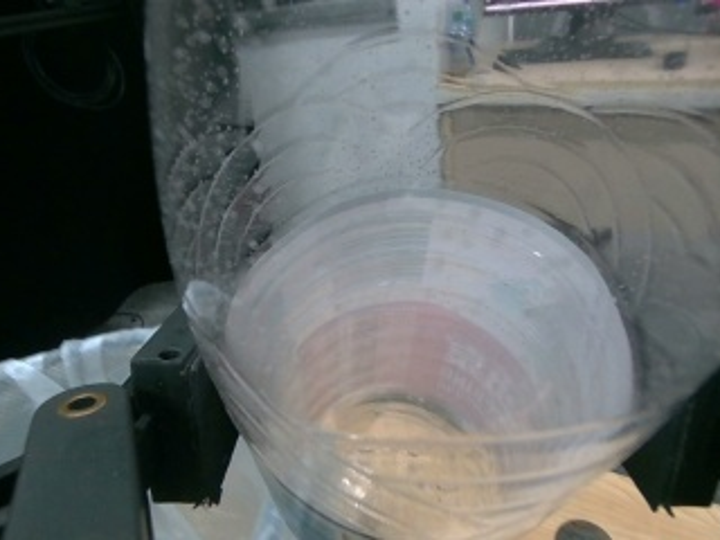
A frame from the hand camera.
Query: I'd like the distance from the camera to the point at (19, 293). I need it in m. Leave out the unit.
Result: 1.273
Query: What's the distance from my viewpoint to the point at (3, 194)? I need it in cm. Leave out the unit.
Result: 121.5
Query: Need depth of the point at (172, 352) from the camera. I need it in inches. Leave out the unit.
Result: 3.0
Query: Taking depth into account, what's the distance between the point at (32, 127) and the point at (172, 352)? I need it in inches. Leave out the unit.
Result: 58.7
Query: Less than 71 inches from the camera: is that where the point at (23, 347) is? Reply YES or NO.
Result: YES
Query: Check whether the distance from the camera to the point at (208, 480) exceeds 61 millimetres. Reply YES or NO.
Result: YES
